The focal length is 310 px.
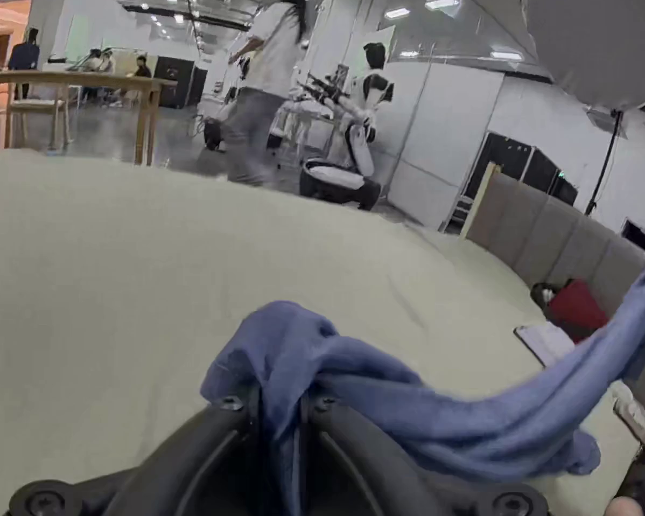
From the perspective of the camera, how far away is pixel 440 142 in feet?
9.631

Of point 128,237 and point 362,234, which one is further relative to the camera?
point 362,234

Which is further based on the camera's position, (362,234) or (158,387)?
(362,234)

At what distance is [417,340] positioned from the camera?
0.508m

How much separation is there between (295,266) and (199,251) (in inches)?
7.34

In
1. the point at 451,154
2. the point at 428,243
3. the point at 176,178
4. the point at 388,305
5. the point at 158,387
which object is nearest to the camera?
the point at 158,387

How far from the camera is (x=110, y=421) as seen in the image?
205mm

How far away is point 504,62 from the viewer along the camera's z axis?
6.171 meters

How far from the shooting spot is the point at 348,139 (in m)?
2.582

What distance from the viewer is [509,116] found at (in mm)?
6245

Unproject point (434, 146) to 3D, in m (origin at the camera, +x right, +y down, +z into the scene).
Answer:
(1.215, -1.159, 2.997)

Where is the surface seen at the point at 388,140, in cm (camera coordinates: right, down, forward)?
(84.7, -144.1, 359.2)

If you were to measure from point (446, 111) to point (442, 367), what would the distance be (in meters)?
3.137

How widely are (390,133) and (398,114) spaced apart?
0.833 ft

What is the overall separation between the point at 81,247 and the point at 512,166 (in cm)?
470.9

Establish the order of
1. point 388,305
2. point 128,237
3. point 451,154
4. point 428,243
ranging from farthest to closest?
1. point 451,154
2. point 428,243
3. point 388,305
4. point 128,237

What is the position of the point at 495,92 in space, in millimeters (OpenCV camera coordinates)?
(1665, -1504, 2329)

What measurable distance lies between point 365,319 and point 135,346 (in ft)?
1.170

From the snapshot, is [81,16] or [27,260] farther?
[81,16]

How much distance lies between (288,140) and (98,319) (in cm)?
477.6

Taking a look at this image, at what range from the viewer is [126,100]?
507.2 cm

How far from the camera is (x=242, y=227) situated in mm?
672

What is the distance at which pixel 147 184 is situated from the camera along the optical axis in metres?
0.722
